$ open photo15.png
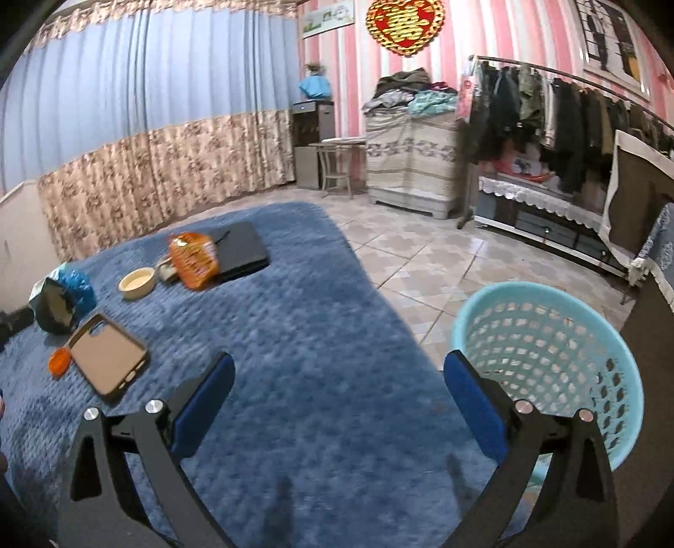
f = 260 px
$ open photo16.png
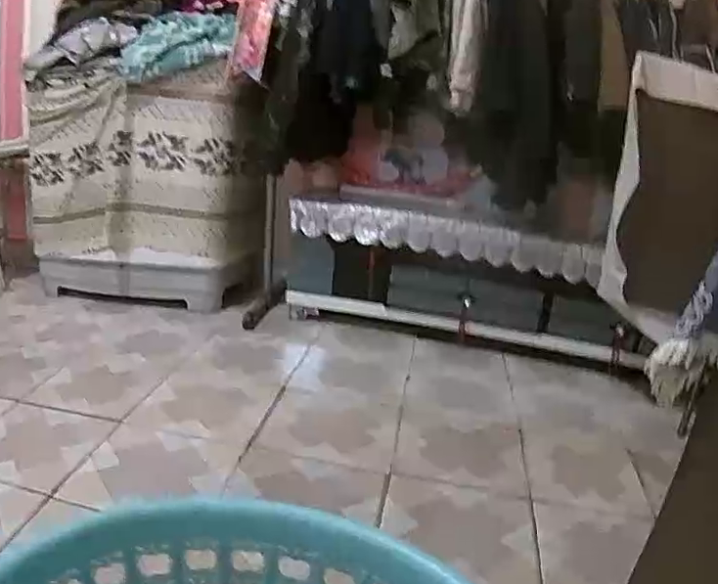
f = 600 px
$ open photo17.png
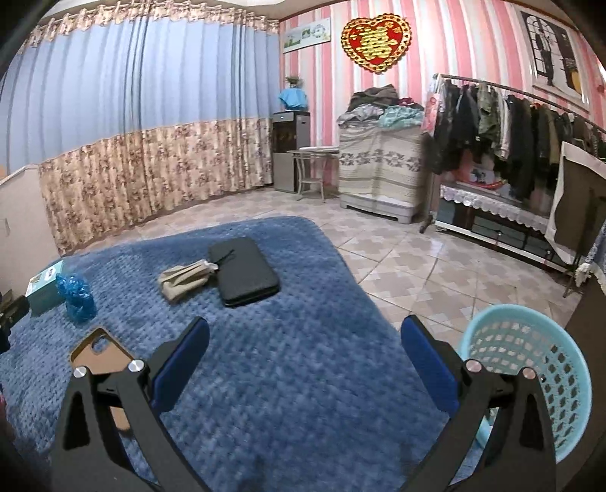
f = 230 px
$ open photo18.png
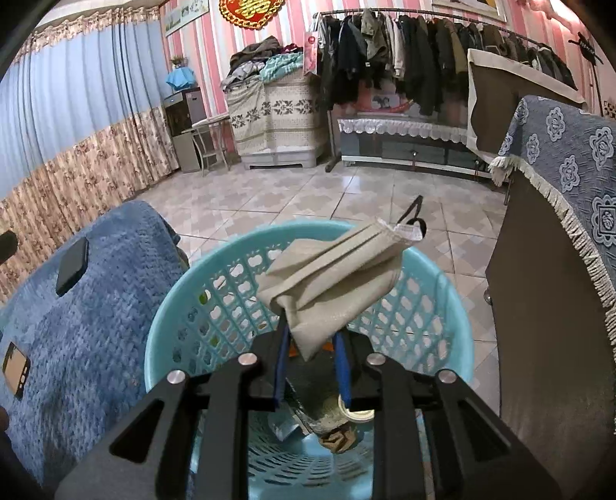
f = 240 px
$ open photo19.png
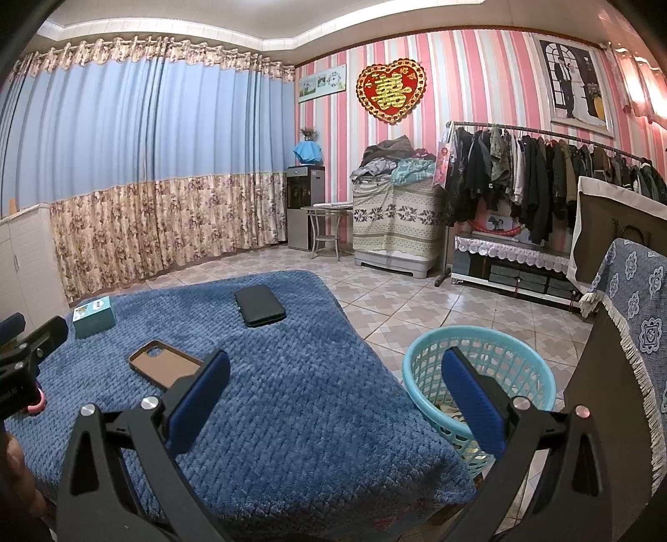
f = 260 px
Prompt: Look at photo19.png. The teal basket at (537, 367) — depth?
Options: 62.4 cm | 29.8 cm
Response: 29.8 cm

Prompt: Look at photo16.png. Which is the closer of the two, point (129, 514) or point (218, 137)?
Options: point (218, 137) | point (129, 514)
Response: point (129, 514)

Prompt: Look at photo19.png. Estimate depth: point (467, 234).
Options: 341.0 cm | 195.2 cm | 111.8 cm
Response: 195.2 cm

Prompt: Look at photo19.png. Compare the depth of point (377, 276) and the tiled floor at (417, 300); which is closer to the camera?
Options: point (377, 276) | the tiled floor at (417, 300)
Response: the tiled floor at (417, 300)

